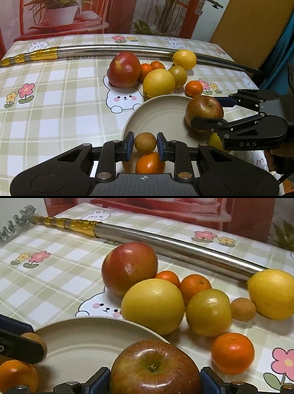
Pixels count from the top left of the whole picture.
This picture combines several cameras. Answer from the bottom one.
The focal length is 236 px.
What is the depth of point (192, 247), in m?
0.310
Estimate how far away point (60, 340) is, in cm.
21.9
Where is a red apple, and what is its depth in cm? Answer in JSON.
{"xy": [155, 385], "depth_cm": 11.7}
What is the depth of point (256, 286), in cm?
23.0
